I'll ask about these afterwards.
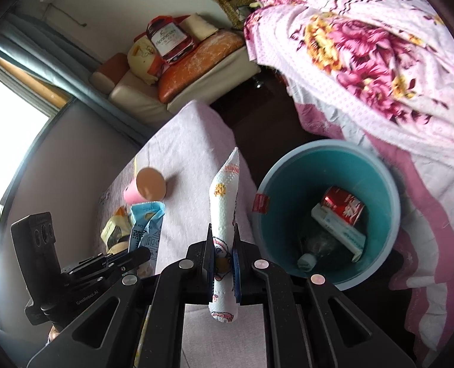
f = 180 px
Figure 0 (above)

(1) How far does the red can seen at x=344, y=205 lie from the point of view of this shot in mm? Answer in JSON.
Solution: {"value_mm": 326}
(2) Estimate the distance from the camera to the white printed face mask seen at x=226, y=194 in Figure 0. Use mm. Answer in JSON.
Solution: {"value_mm": 112}
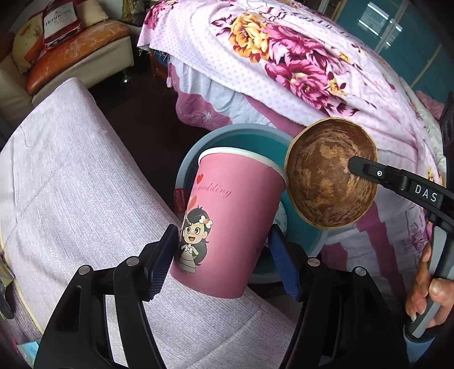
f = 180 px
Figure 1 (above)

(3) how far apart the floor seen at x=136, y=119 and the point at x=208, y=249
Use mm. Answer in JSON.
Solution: {"value_mm": 937}
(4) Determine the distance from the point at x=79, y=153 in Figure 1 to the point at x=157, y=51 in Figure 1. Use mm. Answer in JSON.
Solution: {"value_mm": 514}
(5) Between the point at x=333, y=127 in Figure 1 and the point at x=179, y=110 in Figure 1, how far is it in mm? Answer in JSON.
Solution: {"value_mm": 506}
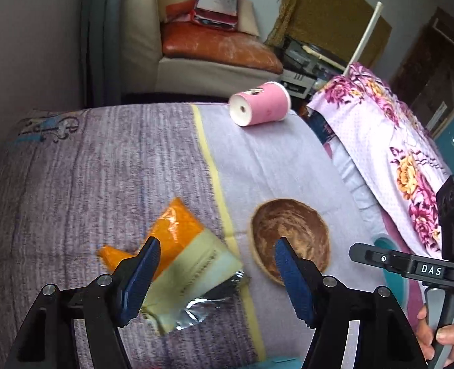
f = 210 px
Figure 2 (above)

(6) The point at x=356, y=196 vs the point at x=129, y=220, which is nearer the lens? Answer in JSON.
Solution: {"value": "point at x=129, y=220"}
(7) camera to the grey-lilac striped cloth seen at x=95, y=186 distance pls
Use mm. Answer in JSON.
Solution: {"value_mm": 197}
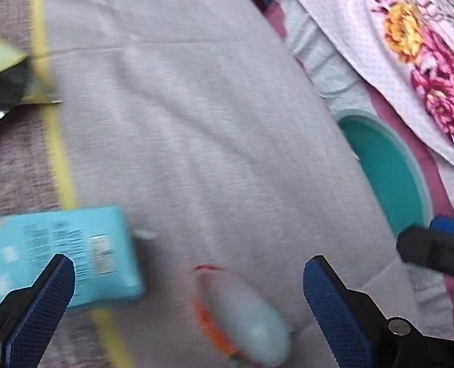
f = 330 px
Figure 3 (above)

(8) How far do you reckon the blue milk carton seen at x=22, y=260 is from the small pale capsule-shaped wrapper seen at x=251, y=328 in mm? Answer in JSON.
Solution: {"value_mm": 114}
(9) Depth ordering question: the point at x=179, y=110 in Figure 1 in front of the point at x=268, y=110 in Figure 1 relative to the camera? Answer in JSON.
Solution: {"value": false}
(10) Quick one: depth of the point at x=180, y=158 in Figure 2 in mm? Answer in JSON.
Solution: {"value_mm": 252}
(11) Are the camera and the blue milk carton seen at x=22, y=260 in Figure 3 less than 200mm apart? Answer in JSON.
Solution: {"value": true}
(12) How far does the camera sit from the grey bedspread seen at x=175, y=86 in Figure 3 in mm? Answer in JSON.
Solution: {"value_mm": 247}
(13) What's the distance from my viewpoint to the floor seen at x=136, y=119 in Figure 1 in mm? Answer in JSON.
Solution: {"value_mm": 814}
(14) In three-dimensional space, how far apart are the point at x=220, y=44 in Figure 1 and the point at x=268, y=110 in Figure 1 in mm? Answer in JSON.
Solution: {"value_mm": 176}
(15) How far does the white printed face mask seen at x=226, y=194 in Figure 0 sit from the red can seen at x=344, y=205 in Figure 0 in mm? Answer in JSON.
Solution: {"value_mm": 331}
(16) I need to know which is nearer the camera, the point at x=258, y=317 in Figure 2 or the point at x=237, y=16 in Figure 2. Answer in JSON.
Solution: {"value": "point at x=258, y=317 in Figure 2"}
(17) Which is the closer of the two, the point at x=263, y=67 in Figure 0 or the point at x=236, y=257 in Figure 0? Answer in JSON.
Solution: {"value": "point at x=236, y=257 in Figure 0"}
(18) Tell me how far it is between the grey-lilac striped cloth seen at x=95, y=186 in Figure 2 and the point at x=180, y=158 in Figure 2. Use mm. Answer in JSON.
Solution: {"value_mm": 111}
